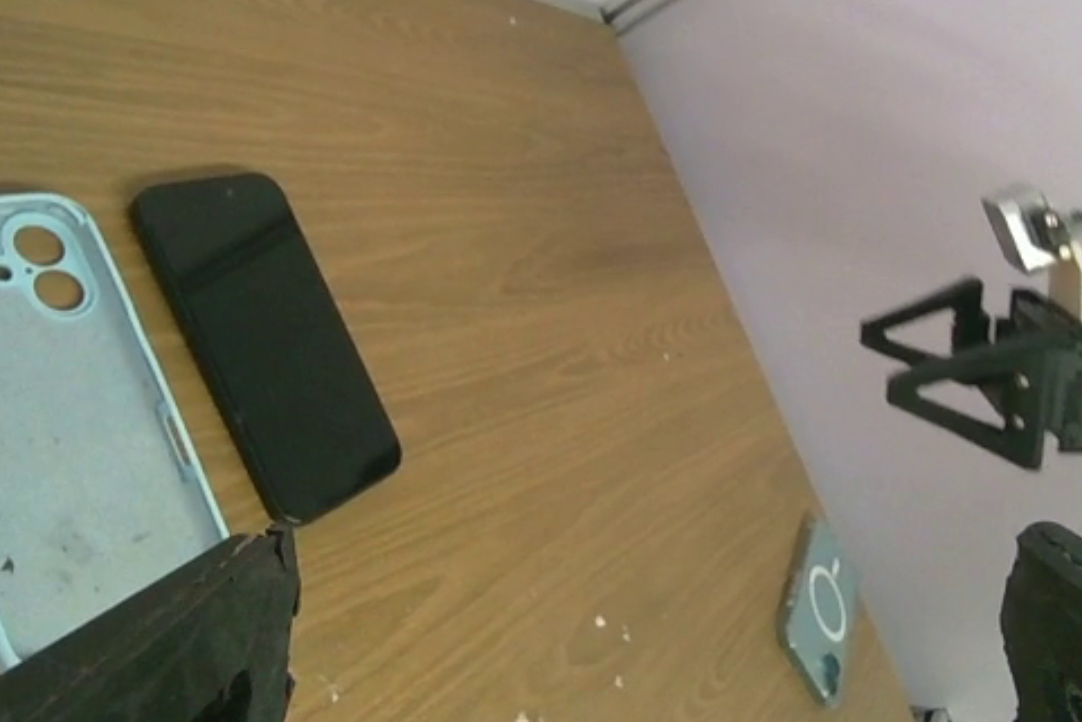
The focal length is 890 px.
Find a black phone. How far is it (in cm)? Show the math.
Position in the image: (221, 237)
Edge pixels: (194, 180), (345, 499)
Span in pixels = sqrt((345 - 194)^2 + (499 - 180)^2) = 353 px
Real span ≈ 14.6 cm
Distance = focal length * real span / span in pixels = 890 * 14.6 / 353 = 36.8 cm
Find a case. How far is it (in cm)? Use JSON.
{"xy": [66, 489], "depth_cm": 28.0}
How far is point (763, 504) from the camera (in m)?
0.68
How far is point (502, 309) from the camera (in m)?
0.51
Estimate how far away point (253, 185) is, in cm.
38.8
